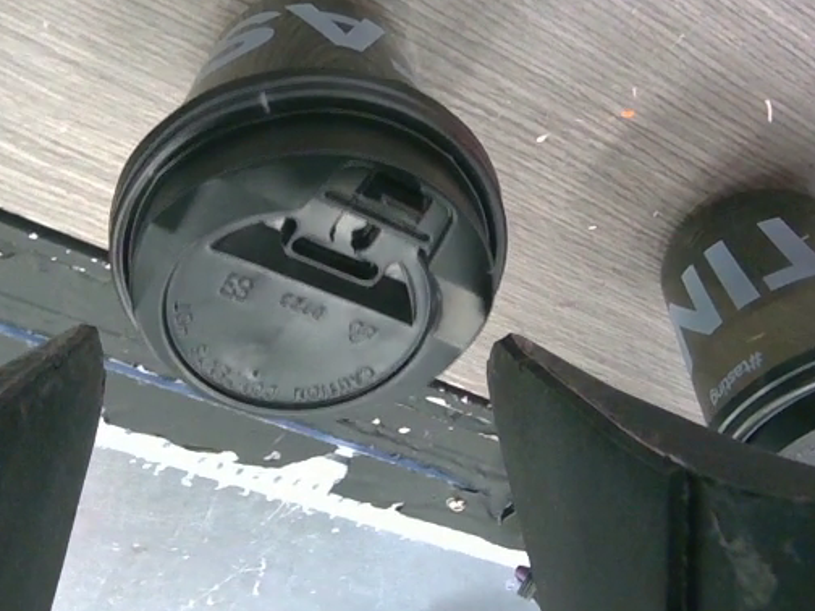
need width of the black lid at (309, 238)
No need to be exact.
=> Width-wise, the black lid at (309, 238) comes in at 3 in.
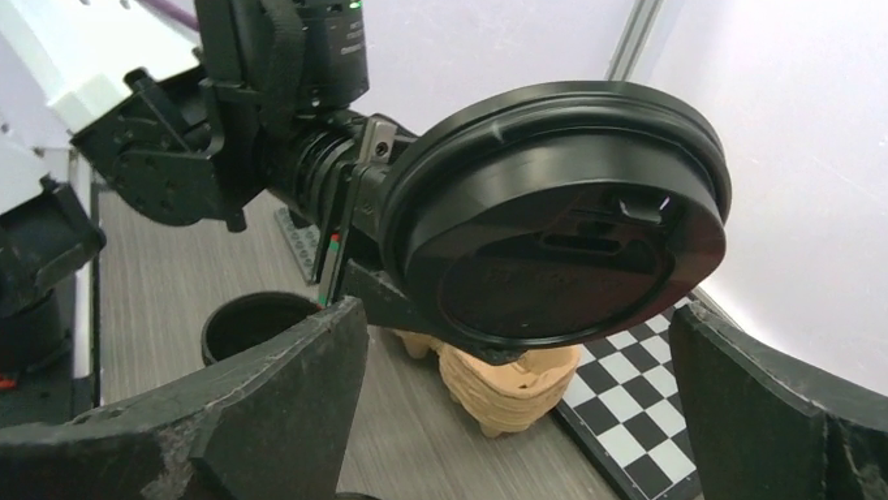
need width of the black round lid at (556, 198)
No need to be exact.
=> Width-wise, the black round lid at (556, 198) comes in at 3 in.
